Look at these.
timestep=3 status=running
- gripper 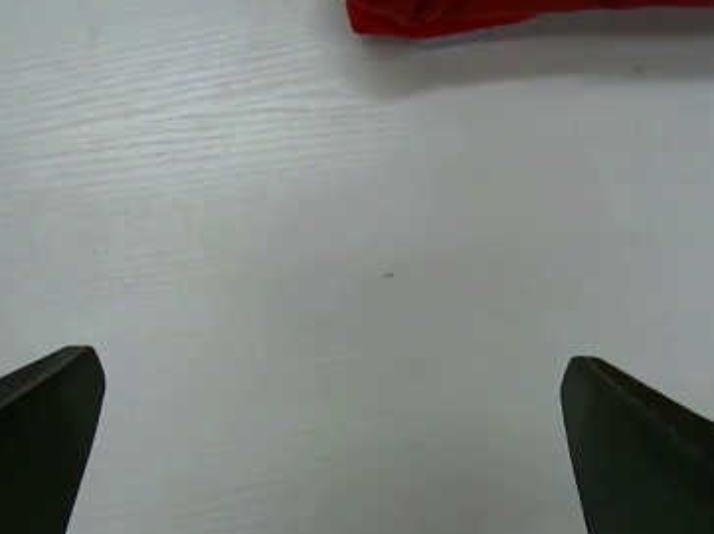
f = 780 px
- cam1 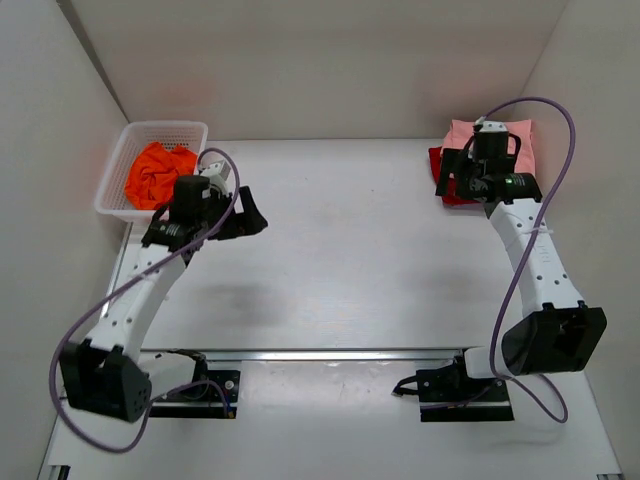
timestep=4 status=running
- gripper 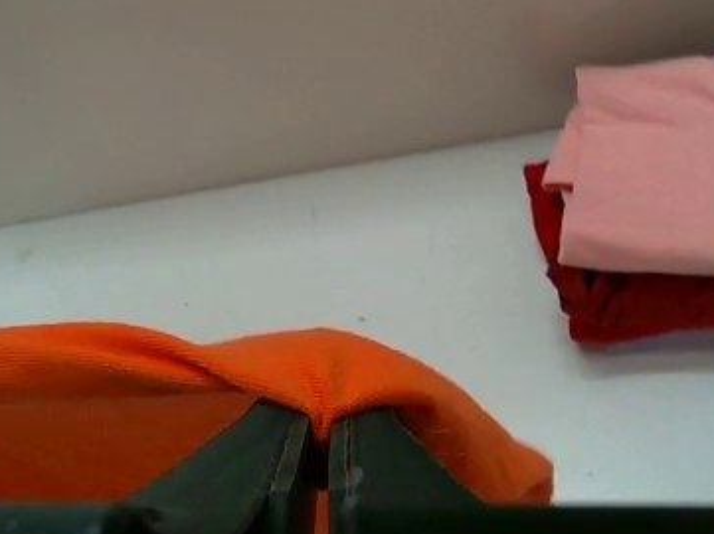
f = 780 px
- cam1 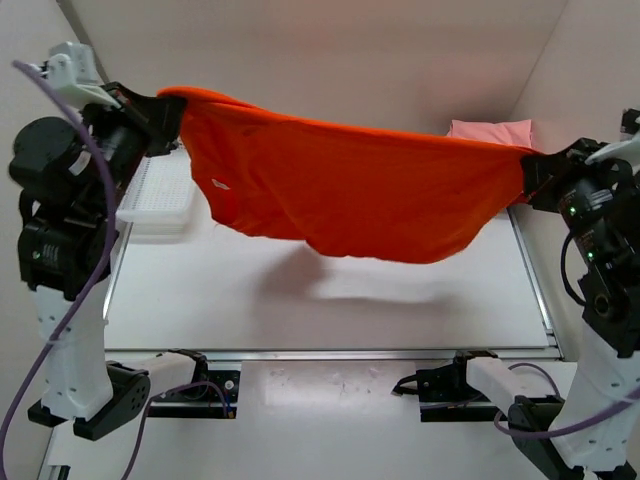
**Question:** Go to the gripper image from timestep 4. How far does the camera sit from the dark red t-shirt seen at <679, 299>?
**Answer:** 60.6 centimetres

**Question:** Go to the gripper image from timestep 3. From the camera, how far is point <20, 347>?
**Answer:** 37.8 centimetres

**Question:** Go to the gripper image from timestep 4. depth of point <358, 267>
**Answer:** 81.1 centimetres

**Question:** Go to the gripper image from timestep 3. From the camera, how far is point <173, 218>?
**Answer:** 38.0 centimetres

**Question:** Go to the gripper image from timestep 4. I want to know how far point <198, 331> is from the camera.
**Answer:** 82.1 centimetres

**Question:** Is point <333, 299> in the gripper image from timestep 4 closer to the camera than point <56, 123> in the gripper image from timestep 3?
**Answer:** nope

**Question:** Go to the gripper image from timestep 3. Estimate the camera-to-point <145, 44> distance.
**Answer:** 38.0 centimetres

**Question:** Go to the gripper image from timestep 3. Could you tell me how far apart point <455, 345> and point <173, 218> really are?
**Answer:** 15.2 centimetres

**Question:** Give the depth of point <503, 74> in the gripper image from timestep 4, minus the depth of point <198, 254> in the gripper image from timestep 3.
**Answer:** 42.4 centimetres

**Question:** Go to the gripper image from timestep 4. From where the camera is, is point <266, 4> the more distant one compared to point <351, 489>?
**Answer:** yep

